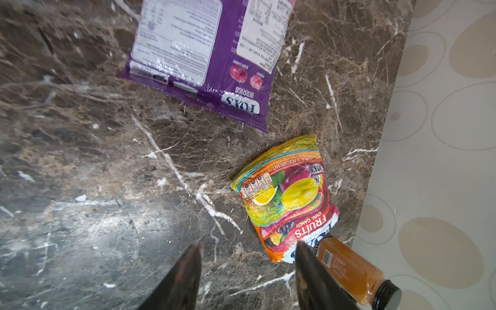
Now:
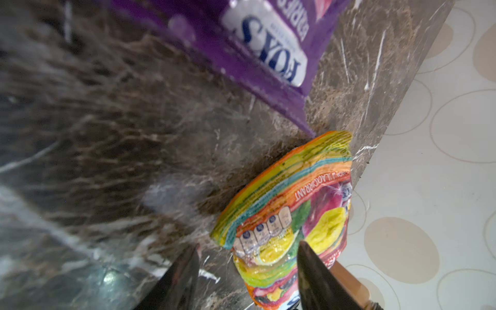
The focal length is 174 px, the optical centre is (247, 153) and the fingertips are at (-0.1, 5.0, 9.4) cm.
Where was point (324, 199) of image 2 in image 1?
[296, 172]
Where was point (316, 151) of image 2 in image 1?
[287, 145]
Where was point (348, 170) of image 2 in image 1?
[314, 156]
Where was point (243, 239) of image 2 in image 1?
[245, 188]
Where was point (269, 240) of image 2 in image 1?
[259, 190]
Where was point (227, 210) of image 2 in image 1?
[237, 176]
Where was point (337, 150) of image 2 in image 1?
[303, 145]
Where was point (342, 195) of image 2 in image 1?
[310, 170]
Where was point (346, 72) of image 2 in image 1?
[302, 101]
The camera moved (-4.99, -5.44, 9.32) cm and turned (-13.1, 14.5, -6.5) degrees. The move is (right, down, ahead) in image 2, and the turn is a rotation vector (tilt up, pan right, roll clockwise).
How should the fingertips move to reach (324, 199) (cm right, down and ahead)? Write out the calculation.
Match in image 1: (296, 172)
Lens distortion: small
With the camera's turn undone = (296, 172) rotated by (13.1, -14.5, 6.5) degrees = (250, 135)
Disparity in x = 250 - 324 = -74 px
Pixels from centre = 250 - 247 = 3 px
Depth = (focal length * move right - pixels from centre * move ahead) / disparity = (174 * (-4.99) - 3 * 9.32) / (-74) = (-868.26 - 27.96) / (-74) = -896.22 / (-74) = 12.1 cm
Right of the camera ≈ 5.3 cm
Down from the camera ≈ 3.0 cm
Offset = (right, down, depth) - fingertips = (5.3, 3.0, 12.1) - (-0.1, 5.0, 9.4) = (5.4, -2.0, 2.7) cm
Between the fingers? no
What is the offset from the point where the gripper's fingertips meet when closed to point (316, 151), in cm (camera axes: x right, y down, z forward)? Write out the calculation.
Match in image 1: (287, 145)
Lens distortion: small
With the camera's turn undone = (287, 145) rotated by (13.1, -14.5, 6.5) degrees = (246, 107)
Disparity in x = 246 - 316 = -70 px
Pixels from centre = 246 - 247 = -1 px
Depth = (focal length * move right - pixels from centre * move ahead) / disparity = (174 * (-4.99) - (-1) * 9.32) / (-70) = (-868.26 - (-9.32)) / (-70) = -858.94 / (-70) = 12.3 cm
Right of the camera = (x - centre x) * depth / focal length = (316 - 247) * 12.3 / 174 = 4.9 cm
Down from the camera = (y - centre y) * depth / focal length = (151 - 153) * 12.3 / 174 = -0.1 cm
Offset = (right, down, depth) - fingertips = (4.9, -0.1, 12.3) - (-0.1, 5.0, 9.4) = (5.0, -5.1, 2.9) cm
Between the fingers? no
